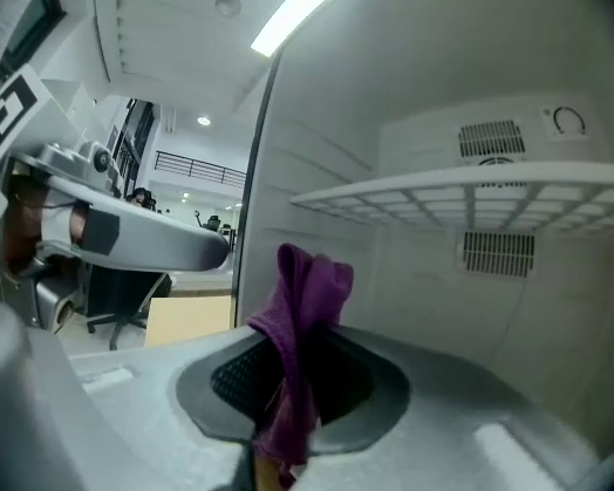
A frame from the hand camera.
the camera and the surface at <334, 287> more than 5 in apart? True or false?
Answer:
false
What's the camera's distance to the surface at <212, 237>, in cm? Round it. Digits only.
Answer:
9
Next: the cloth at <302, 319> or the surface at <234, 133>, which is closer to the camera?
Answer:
cloth at <302, 319>
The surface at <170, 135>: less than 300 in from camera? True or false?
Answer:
true
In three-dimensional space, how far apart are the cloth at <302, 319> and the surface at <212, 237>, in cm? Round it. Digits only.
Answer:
7
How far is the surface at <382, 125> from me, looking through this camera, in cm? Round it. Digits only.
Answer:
26
